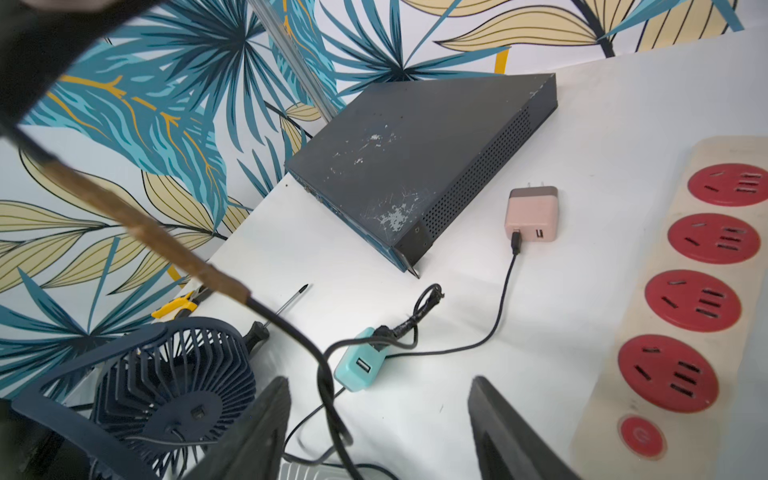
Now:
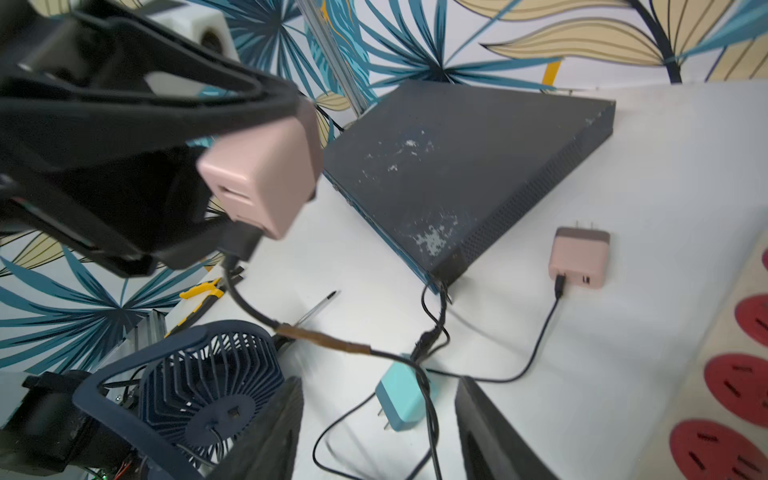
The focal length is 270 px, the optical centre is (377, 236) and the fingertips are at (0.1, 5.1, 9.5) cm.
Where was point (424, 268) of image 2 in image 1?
[388, 244]
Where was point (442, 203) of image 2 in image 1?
[404, 184]
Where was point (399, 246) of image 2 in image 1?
[366, 230]
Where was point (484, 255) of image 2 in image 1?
[448, 228]
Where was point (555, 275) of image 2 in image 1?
[511, 233]
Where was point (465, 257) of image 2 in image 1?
[428, 231]
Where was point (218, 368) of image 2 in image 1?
[179, 367]
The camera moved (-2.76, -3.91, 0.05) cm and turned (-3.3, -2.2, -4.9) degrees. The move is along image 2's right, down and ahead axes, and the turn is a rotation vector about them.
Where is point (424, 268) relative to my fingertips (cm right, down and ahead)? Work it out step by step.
Same point in image 1: (388, 244)
Lens distortion: small
Without the rotation = (388, 244) rotated by (3.3, 2.2, 4.9) degrees = (398, 230)
Shift in y = 230 − 268 = -38 px
Pixels from centre = 230 − 236 = -6 px
Depth = (focal length × move down − pixels from centre × move ahead) ÷ shift = (270 × (-3.91) − (-6) × 0.05) ÷ (-38) = (-1055.7 − (-0.3)) ÷ (-38) = -1055.4 ÷ (-38) = 27.8 cm
Right of the camera ≈ 4.9 cm
Down from the camera ≈ 3.1 cm
From the fingertips = (right, down, depth) − fingertips = (4.9, 3.1, 27.8) − (0.1, 5.1, 9.5) = (4.8, -2.0, 18.3) cm
Is that point where the fingertips would close? no
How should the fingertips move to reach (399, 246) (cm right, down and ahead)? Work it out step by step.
Same point in image 1: (366, 230)
Lens distortion: small
Without the rotation = (366, 230) rotated by (3.3, 2.2, 4.9) degrees = (378, 214)
Shift in y = 214 − 246 = -32 px
Pixels from centre = 214 − 236 = -22 px
Depth = (focal length × move down − pixels from centre × move ahead) ÷ shift = (270 × (-3.91) − (-22) × 0.05) ÷ (-32) = (-1055.7 − (-1.1)) ÷ (-32) = -1054.6 ÷ (-32) = 33.0 cm
Right of the camera = (x − centre x) × depth ÷ focal length = (399 − 377) × 33.0 ÷ 270 = 2.7 cm
Down from the camera = (y − centre y) × depth ÷ focal length = (246 − 236) × 33.0 ÷ 270 = 1.2 cm
From the fingertips = (right, down, depth) − fingertips = (2.7, 1.2, 33.0) − (0.1, 5.1, 9.5) = (2.6, -3.9, 23.5) cm
Is that point where the fingertips would close? no
